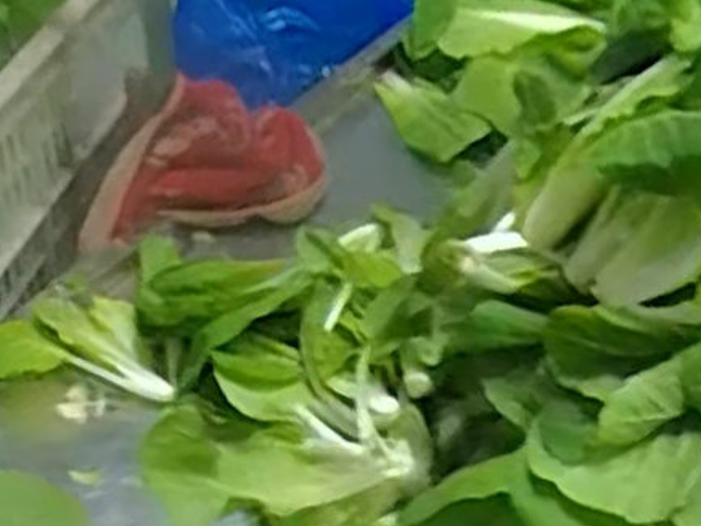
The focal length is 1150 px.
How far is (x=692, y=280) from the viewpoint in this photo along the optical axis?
1.470 ft

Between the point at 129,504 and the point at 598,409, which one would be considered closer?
the point at 598,409

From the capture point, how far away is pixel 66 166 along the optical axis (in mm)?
849

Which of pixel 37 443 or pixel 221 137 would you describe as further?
pixel 221 137

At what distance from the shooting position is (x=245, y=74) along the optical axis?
0.965 metres

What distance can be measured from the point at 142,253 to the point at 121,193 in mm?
48

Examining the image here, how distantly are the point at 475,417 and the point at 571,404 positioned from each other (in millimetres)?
136

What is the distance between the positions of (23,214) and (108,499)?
26.4cm

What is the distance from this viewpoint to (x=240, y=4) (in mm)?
969

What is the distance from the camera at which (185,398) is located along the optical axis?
0.648m

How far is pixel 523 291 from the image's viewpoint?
0.491m

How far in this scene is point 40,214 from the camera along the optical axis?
2.722 ft

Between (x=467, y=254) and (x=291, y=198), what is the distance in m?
0.330

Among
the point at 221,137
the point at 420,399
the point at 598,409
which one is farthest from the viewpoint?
the point at 221,137

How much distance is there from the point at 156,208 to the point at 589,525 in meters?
0.429

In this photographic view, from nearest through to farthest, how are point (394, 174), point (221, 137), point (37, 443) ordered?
point (37, 443), point (221, 137), point (394, 174)

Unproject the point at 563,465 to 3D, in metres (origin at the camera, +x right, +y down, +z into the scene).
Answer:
(0.081, 0.077, 0.446)

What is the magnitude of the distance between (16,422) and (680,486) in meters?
0.397

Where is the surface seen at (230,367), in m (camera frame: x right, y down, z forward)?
(-0.064, 0.056, 0.615)

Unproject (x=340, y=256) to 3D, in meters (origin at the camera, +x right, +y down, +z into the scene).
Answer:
(-0.006, -0.004, 0.673)

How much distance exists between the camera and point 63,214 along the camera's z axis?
0.866 meters

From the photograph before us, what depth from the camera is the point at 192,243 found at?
2.543 feet

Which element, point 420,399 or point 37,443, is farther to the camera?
point 37,443
